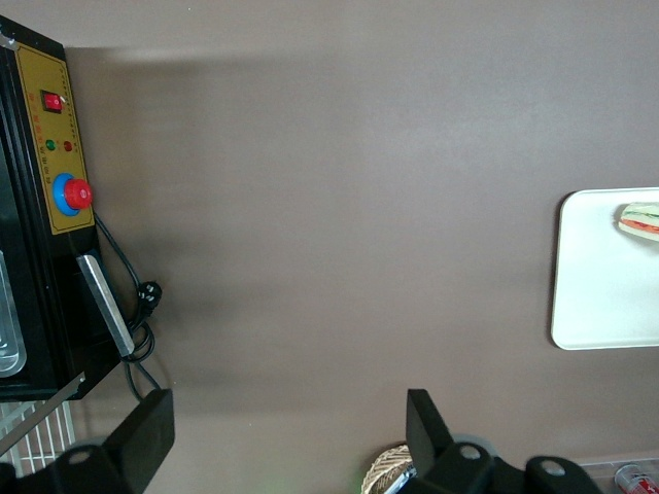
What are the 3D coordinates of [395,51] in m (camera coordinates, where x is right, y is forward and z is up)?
(0.088, 0.554, 0.279)

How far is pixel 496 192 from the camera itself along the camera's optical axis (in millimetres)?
596

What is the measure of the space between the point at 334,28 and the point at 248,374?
53.6 cm

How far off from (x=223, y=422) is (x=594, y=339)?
628mm

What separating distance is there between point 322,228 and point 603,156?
0.430m

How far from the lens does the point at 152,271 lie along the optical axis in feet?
1.999

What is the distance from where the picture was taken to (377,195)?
23.39 inches

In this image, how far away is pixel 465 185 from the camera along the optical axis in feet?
1.945

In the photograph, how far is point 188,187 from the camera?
585 millimetres

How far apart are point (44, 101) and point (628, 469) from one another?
1047mm

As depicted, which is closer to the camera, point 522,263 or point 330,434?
point 522,263

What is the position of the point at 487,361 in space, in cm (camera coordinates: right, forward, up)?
(25.6, 65.8, -18.1)

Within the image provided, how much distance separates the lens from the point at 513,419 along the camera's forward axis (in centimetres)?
68.2

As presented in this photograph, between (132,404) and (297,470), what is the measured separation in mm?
301

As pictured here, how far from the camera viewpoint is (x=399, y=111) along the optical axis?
1.872 ft

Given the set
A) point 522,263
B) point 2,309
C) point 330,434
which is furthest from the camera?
point 330,434

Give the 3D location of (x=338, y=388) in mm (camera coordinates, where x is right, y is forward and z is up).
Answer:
(10, 661, -226)

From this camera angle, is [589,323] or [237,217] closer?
[237,217]

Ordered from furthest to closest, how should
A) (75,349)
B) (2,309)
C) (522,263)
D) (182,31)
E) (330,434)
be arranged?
1. (330,434)
2. (522,263)
3. (182,31)
4. (75,349)
5. (2,309)

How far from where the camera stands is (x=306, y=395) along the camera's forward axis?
2.170 feet

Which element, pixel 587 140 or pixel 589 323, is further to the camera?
pixel 589 323

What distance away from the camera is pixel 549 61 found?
560 millimetres

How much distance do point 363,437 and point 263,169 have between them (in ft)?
1.558
